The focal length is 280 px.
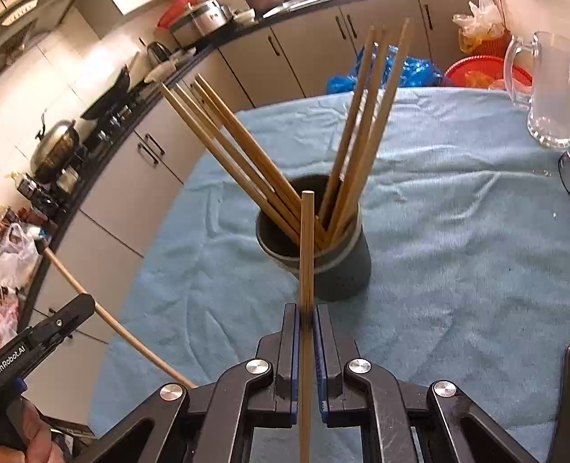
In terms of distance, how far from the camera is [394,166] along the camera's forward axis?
322 millimetres

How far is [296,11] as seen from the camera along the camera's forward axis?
3.325 feet

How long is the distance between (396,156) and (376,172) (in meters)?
0.04

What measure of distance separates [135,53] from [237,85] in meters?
0.77

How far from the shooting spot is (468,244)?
231mm

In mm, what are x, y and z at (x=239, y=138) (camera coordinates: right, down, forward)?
(-35, -71, 199)

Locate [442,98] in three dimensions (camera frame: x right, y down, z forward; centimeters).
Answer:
(25.2, -22.0, 35.9)

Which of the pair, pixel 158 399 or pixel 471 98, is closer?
pixel 158 399

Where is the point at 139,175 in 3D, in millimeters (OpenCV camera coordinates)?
(-596, -229, 1004)

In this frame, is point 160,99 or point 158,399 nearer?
point 158,399

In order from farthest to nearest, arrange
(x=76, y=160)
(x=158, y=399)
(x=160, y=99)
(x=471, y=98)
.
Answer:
1. (x=160, y=99)
2. (x=76, y=160)
3. (x=471, y=98)
4. (x=158, y=399)

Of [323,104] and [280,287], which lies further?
[323,104]

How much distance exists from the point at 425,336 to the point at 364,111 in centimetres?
18.9

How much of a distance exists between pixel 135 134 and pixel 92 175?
25.8 centimetres

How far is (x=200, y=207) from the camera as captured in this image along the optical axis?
0.44m

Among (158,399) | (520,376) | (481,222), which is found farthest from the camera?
(481,222)

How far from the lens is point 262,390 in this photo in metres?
0.07

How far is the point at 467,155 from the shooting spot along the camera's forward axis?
0.28 meters

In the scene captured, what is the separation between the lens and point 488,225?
0.23m

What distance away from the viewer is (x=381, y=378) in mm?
67

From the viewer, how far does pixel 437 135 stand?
0.32 m

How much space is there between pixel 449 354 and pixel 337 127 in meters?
0.36

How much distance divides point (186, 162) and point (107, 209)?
46.0 centimetres
